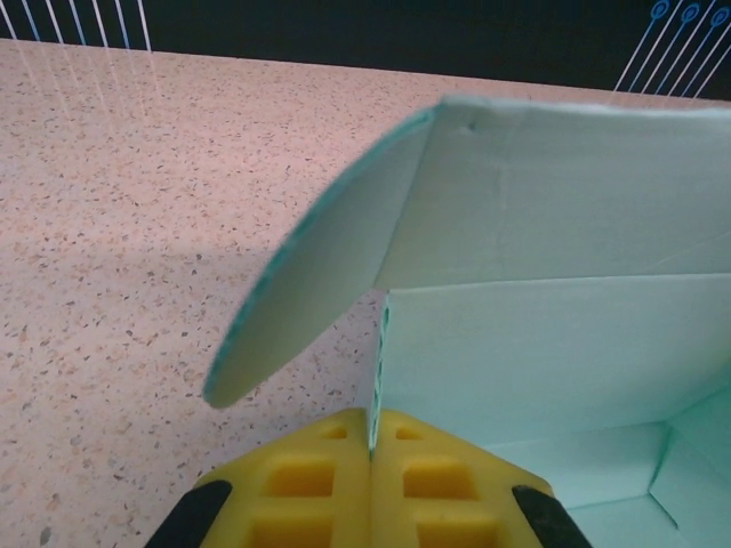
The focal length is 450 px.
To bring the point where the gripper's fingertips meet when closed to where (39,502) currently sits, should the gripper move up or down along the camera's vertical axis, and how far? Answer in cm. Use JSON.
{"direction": "down", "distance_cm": 5.0}

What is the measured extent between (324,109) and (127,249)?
21.2 cm

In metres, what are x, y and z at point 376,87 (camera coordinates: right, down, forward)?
(0.011, -0.179, 0.427)

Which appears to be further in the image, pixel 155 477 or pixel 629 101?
pixel 629 101

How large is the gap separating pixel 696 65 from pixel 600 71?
0.12 m

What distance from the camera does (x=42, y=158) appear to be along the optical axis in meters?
0.29

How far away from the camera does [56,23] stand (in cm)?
38.8

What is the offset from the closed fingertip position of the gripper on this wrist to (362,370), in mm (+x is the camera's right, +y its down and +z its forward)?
(-3, 13, 126)

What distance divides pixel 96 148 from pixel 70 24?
0.578ft

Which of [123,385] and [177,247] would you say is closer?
[123,385]

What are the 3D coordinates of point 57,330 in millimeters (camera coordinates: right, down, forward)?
(-147, 27, 210)

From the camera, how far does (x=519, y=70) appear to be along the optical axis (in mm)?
479

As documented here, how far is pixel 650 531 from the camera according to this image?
0.593 ft

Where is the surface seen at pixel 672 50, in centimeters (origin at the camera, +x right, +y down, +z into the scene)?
(33.9, -24.6, 48.6)

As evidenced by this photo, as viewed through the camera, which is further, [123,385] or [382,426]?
[123,385]

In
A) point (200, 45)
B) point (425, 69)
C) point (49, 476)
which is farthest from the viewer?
point (425, 69)

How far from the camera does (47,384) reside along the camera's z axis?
19.2 cm

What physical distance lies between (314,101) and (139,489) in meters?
0.33

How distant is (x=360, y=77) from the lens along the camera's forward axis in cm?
43.8

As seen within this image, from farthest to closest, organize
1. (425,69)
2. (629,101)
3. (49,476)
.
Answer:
(629,101)
(425,69)
(49,476)

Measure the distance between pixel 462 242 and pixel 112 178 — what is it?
0.932 ft

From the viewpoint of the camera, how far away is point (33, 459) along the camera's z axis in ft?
0.56

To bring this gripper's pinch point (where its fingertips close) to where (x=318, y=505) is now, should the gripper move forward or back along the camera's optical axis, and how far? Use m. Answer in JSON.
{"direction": "back", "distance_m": 0.034}

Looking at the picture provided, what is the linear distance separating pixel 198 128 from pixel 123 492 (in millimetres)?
261

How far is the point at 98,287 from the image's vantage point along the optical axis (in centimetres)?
22.9

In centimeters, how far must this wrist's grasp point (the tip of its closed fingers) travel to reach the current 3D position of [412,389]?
2.4

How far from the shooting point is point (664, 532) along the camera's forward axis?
181 millimetres
